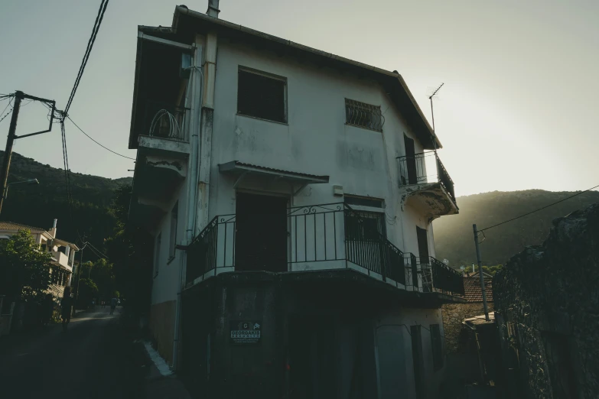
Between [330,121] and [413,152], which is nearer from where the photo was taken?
[330,121]

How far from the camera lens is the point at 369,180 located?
10703 mm

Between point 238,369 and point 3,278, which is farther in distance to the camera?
point 3,278

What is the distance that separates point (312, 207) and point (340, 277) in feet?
9.23

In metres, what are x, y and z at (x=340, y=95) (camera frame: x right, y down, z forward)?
(1.14, -2.93, 11.06)

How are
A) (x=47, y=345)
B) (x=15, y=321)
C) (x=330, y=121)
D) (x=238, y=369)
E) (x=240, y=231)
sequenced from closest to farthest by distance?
(x=238, y=369), (x=240, y=231), (x=330, y=121), (x=47, y=345), (x=15, y=321)

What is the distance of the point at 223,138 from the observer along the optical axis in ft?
29.3

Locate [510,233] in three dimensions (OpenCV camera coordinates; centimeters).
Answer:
(3492, 563, 6519)

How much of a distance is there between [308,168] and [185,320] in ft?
14.7

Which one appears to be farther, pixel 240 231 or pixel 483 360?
pixel 483 360

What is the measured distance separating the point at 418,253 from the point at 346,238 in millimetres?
5481

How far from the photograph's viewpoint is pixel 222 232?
26.6ft

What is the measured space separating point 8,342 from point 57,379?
329 inches

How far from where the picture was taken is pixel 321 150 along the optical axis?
10141 mm

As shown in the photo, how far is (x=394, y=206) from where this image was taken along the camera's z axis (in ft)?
36.3

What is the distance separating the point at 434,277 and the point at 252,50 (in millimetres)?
8315

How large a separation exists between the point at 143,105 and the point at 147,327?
8766mm

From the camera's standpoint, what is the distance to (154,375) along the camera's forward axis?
8.01m

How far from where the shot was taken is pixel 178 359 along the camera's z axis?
7988 mm

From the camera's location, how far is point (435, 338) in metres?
13.1

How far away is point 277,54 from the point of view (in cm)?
1032

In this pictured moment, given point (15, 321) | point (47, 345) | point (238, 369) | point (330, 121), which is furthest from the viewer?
point (15, 321)

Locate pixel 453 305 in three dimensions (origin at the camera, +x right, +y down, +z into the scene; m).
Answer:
(8.36, 5.76, 21.44)
